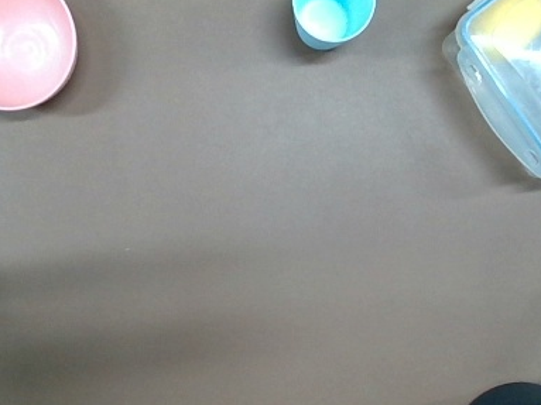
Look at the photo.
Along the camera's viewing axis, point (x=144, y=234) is 594 mm out.
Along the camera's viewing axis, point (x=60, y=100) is 583 mm out.
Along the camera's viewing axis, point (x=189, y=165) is 591 mm out.
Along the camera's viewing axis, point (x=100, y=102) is 584 mm out.
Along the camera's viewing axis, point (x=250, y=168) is 593 mm out.
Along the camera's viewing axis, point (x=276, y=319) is 604 mm out.
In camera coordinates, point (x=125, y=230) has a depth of 593 mm.
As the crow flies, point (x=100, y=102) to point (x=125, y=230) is 138 mm.
